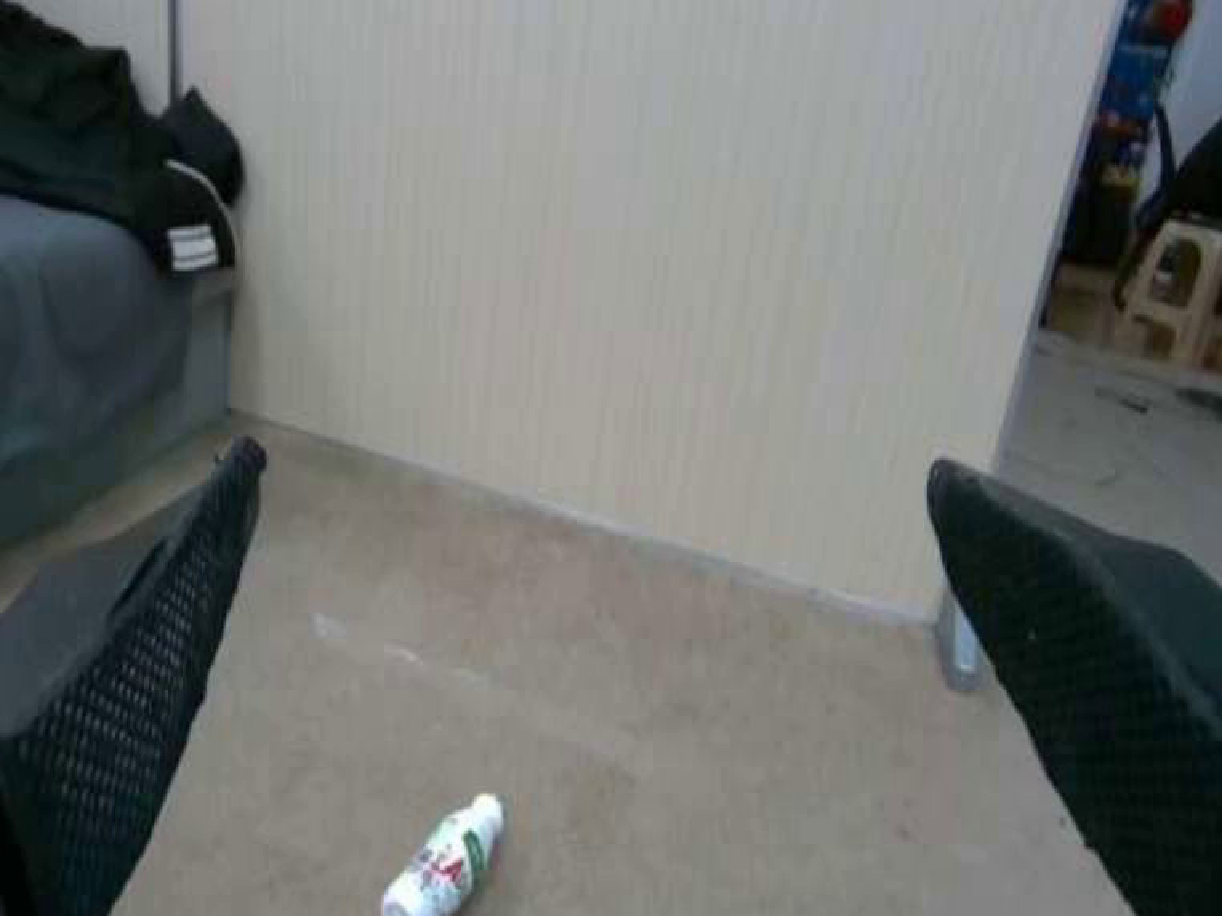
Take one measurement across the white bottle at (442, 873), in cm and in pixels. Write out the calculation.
Actual span ≈ 5.1 cm
Edges: (417, 855), (470, 893)
Apparent span = √((470 - 417)² + (893 - 855)²) = 65 px
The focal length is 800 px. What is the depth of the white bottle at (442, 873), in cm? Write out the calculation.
Depth = focal length × actual span / apparent span = 800 × 5.1 / 65 = 62.8 cm
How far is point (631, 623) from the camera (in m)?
1.073
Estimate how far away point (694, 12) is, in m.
1.070
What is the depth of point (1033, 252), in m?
1.043
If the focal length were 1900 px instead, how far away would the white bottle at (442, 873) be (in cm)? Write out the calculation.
Depth = focal length × actual span / apparent span = 1900 × 5.1 / 65 = 149.1 cm
